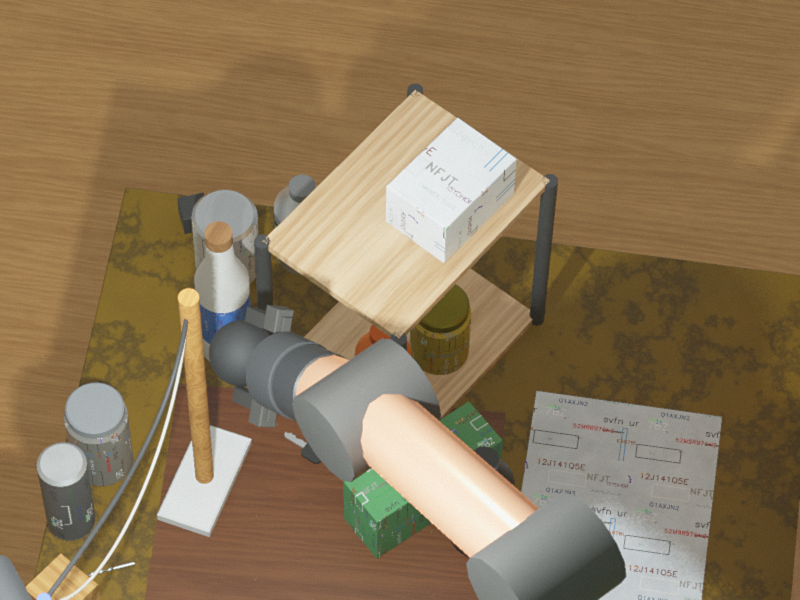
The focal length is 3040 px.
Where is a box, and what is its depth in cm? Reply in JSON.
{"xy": [450, 190], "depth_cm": 314.2}
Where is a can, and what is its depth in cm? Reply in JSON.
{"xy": [66, 491], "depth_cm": 321.8}
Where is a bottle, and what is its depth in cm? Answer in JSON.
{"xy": [220, 283], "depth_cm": 330.4}
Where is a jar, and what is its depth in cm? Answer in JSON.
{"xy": [443, 334], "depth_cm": 334.6}
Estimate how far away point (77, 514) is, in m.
3.269
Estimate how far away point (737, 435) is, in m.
3.399
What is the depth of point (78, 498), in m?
3.242
